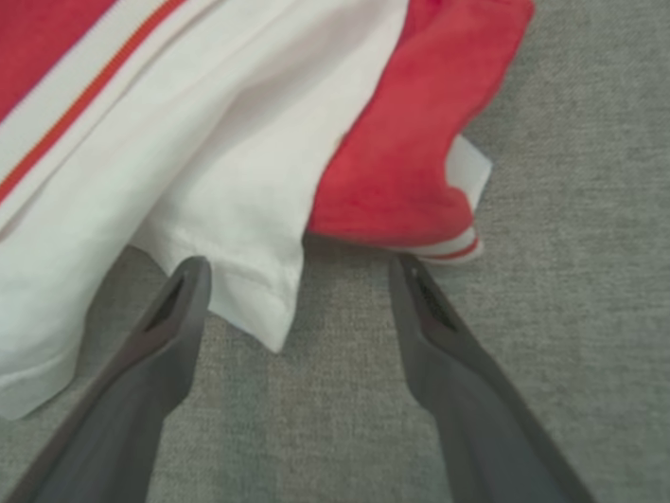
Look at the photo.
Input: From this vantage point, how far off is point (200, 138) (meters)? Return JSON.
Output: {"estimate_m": 0.100}
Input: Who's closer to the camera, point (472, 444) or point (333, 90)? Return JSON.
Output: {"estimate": "point (472, 444)"}
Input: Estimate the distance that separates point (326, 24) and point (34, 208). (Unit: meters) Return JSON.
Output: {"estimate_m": 0.085}
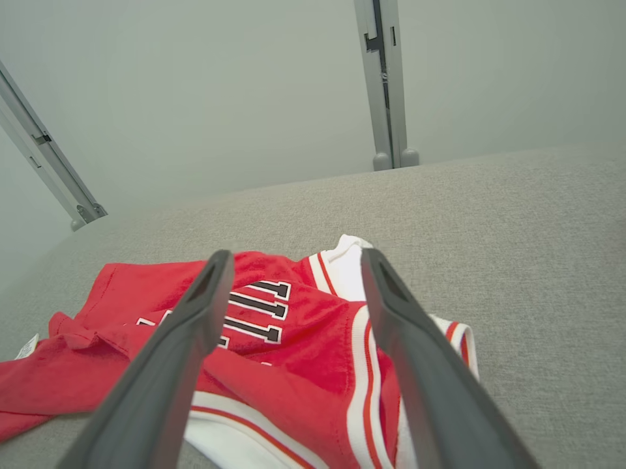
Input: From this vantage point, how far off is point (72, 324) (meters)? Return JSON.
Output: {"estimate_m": 0.298}
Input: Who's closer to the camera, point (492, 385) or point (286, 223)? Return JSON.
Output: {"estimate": "point (492, 385)"}
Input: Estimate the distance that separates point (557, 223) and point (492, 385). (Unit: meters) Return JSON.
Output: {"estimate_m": 0.175}
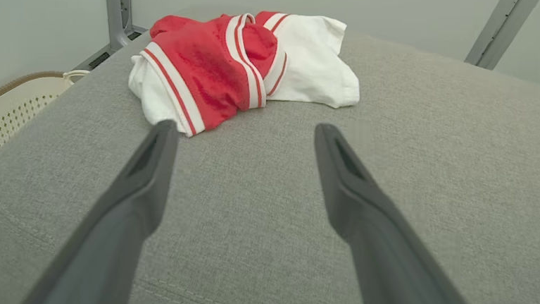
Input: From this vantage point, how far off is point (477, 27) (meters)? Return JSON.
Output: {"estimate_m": 0.857}
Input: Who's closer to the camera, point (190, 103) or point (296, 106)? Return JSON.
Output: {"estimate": "point (190, 103)"}
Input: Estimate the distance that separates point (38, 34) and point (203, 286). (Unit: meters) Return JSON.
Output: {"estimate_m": 0.667}
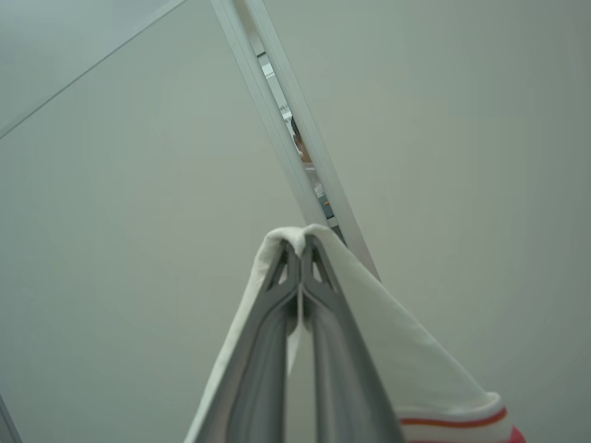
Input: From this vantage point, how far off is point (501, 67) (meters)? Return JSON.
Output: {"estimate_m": 0.485}
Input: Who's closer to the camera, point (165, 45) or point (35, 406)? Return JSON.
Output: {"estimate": "point (165, 45)"}
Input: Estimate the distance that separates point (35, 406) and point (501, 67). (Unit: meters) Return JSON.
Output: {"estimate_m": 1.267}
